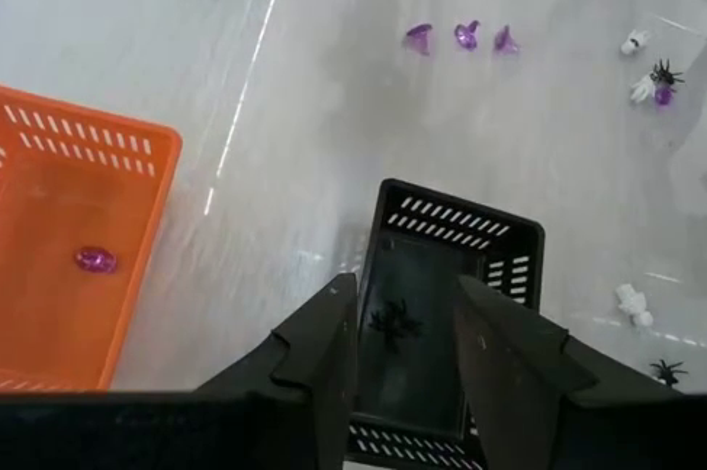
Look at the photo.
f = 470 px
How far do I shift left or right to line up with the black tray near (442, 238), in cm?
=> right: 4.4
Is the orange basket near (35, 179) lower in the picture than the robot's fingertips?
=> No.
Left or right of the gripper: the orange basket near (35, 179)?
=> left
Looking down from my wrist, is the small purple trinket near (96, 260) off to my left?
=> Yes.
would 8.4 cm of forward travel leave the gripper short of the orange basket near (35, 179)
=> Yes.
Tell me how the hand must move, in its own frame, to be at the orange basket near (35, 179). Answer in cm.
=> left: 20.8, down: 2.1, forward: 17.3
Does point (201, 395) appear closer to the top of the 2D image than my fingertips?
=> No.
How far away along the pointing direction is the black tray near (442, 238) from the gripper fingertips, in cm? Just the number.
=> 21.0
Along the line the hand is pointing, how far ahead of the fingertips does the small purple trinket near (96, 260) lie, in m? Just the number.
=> 0.152
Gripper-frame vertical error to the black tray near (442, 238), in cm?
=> down: 7.4
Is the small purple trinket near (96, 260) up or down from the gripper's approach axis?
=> down
